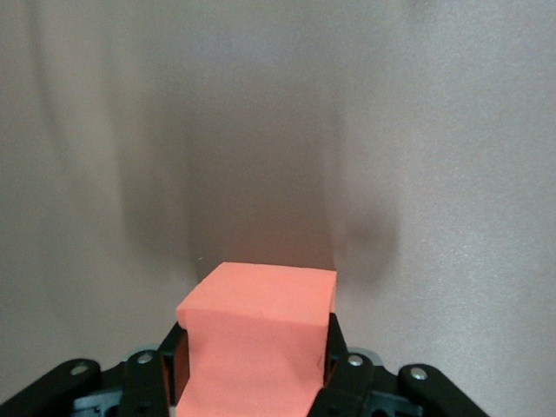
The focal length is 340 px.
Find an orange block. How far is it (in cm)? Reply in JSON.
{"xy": [254, 319], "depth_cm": 12.6}
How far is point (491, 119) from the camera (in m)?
0.144
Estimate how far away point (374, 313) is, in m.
0.171
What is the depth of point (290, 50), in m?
0.161
